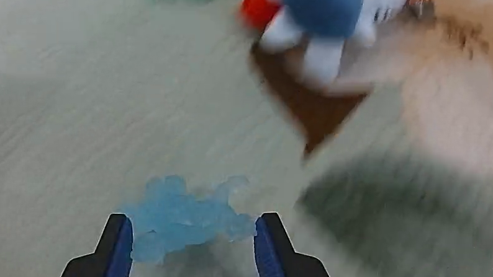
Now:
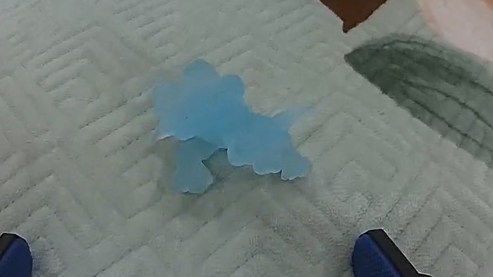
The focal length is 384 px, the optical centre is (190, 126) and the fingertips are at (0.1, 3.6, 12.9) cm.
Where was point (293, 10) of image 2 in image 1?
[247, 136]
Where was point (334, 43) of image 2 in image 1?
[289, 182]
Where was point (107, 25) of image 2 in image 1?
[56, 163]
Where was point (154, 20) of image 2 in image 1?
[100, 159]
